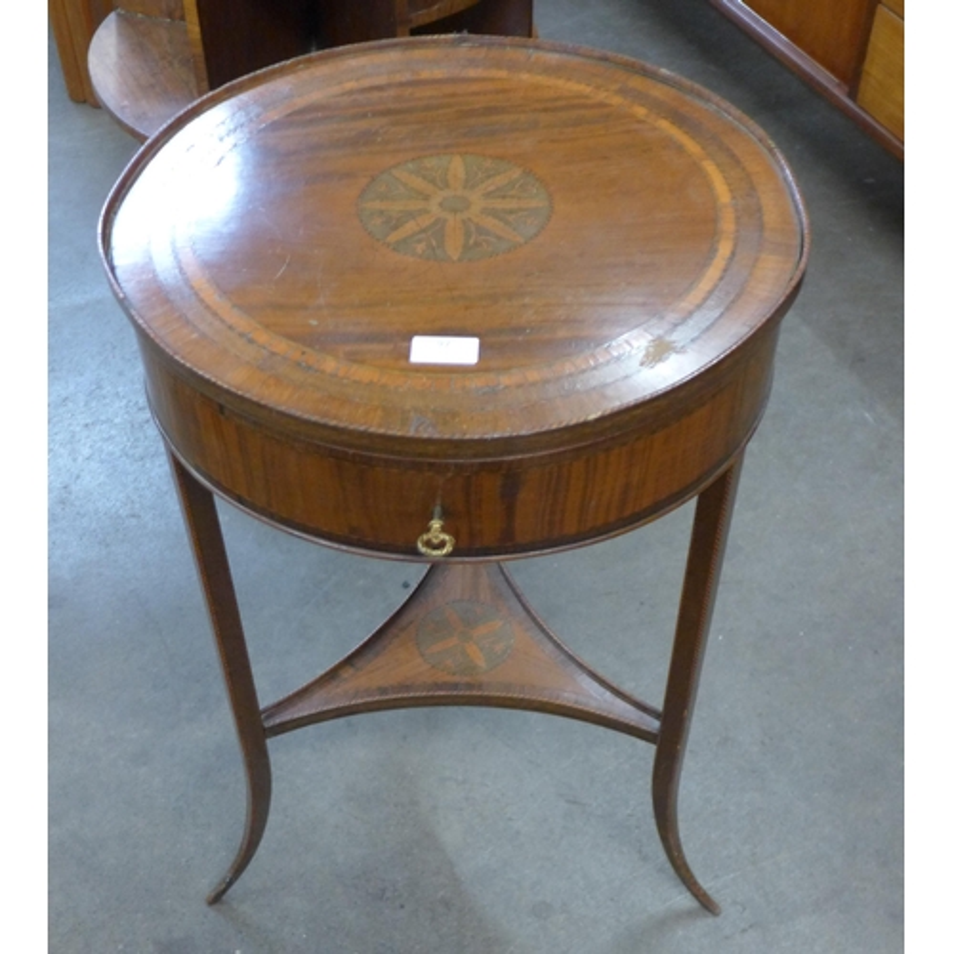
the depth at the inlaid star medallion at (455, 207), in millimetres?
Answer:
1309 mm
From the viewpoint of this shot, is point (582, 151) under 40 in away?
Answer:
no
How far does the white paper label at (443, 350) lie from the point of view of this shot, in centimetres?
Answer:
119.2 cm
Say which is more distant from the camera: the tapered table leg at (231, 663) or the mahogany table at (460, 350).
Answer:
the tapered table leg
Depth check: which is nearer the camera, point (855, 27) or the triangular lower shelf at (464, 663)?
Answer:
the triangular lower shelf at (464, 663)
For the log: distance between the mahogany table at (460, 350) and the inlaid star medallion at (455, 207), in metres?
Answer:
0.162 m
